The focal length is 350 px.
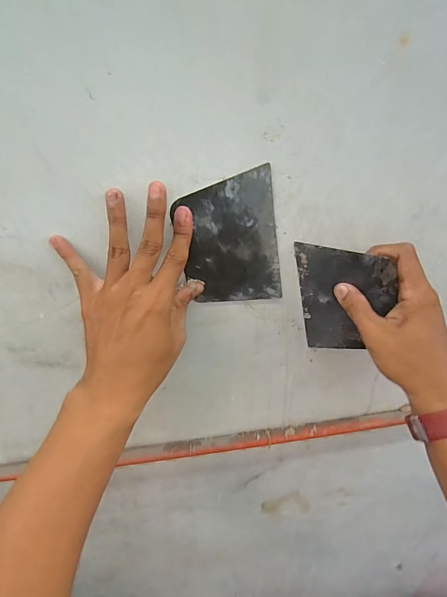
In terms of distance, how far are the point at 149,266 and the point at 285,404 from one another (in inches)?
11.81

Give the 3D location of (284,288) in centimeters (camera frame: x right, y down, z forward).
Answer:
(6.8, -1.1, 38.7)

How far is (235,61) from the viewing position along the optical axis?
10.62 inches

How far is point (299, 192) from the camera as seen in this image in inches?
13.16

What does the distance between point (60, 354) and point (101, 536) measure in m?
0.43

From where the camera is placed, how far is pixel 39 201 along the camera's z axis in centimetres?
30.8

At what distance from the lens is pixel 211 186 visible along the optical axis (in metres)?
0.32

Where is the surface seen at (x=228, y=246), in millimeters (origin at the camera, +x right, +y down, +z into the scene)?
(5, -52, 352)

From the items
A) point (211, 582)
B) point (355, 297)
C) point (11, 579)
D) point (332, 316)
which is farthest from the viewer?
point (211, 582)

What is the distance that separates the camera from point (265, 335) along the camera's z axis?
1.375 ft

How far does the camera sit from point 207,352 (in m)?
0.42

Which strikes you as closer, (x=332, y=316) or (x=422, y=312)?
(x=422, y=312)

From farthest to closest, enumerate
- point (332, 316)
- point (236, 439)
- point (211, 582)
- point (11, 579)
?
point (211, 582) → point (236, 439) → point (332, 316) → point (11, 579)

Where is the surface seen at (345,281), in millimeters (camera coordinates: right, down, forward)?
(125, -17, 358)

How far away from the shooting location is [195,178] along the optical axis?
0.31 meters

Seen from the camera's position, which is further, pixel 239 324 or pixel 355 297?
pixel 239 324

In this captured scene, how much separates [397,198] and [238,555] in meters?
0.78

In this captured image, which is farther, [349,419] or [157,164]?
[349,419]

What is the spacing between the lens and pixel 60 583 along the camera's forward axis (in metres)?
0.26

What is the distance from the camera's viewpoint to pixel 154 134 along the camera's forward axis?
0.29 meters

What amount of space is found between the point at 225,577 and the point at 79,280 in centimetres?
83.5

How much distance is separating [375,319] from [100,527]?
0.59m

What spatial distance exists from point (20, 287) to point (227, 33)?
11.44 inches
